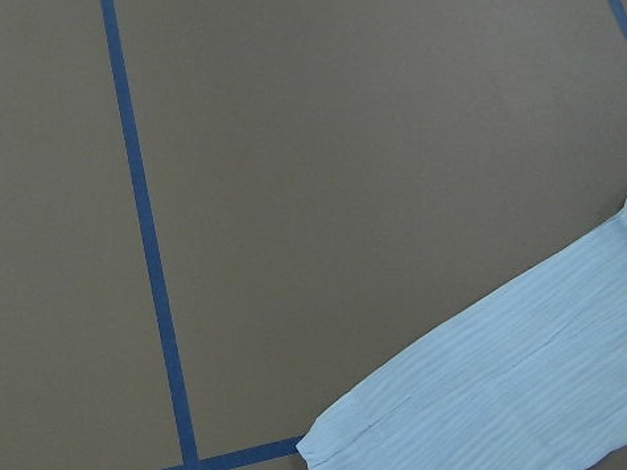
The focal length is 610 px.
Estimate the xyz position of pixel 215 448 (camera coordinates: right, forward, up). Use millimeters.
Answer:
(-63, 386, -137)

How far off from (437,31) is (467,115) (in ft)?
0.251

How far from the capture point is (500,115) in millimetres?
477

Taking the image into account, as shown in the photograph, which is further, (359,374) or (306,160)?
(306,160)

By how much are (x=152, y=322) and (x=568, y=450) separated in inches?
11.25

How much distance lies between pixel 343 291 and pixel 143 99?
20.8 centimetres

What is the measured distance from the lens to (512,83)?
1.597ft

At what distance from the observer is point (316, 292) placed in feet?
1.388

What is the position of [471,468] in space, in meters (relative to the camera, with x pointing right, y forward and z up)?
(0.101, 0.389, -0.149)

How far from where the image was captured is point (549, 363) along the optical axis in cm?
41.6

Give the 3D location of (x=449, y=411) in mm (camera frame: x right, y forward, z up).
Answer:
(89, 400, -115)

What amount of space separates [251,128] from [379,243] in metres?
0.128

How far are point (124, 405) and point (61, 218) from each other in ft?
0.460

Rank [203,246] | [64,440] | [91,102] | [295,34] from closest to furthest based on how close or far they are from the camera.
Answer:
[64,440]
[203,246]
[91,102]
[295,34]

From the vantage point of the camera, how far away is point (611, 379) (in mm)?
415

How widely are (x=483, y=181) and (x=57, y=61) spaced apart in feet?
1.094

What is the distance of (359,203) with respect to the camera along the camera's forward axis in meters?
0.446

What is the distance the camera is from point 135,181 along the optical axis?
44.1cm

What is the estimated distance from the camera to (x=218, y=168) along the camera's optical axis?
449mm

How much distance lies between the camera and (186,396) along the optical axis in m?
0.395

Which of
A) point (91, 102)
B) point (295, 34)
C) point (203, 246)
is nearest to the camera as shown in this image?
point (203, 246)

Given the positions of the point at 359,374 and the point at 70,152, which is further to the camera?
the point at 70,152

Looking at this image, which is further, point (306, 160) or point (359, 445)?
point (306, 160)
